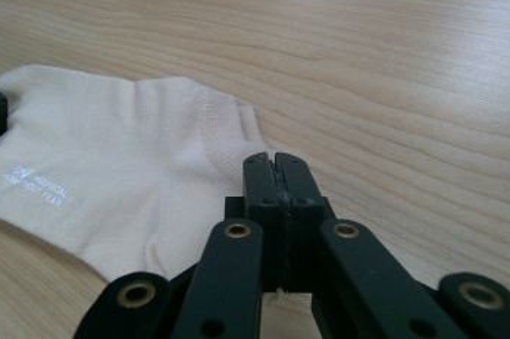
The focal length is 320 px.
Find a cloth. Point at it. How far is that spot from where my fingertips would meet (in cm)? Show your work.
Where the fingertips would meet: pixel (271, 181), depth ≈ 11.2 cm
Cloth: pixel (109, 173), depth ≈ 13.3 cm
Ahead = object depth - fingertip depth = 13.3 - 11.2 = 2.1 cm
Right of the fingertips ≈ -6.6 cm
Down from the fingertips ≈ -0.2 cm
Straight-line distance = sqrt(ahead^2 + right^2 + down^2) = sqrt(2.1^2 + (-6.6)^2 + (-0.2)^2) = 6.9 cm
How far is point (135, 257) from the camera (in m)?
0.104
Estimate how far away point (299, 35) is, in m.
0.188
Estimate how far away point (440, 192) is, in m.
0.122
